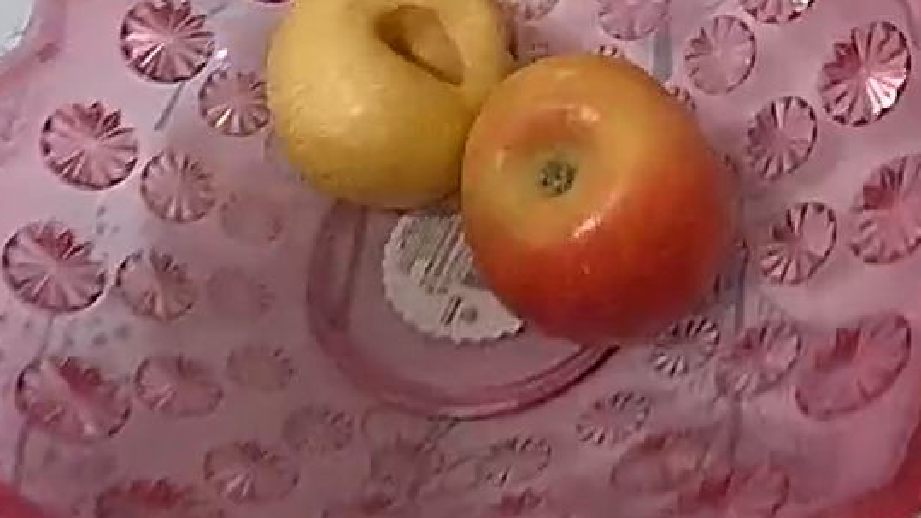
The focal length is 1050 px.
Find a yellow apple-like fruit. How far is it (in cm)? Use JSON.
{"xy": [383, 65], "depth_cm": 25.9}
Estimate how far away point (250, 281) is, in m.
0.298
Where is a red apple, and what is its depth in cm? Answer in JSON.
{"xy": [592, 182], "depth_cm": 23.5}
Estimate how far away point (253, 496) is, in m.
0.239
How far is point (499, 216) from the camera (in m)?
0.247
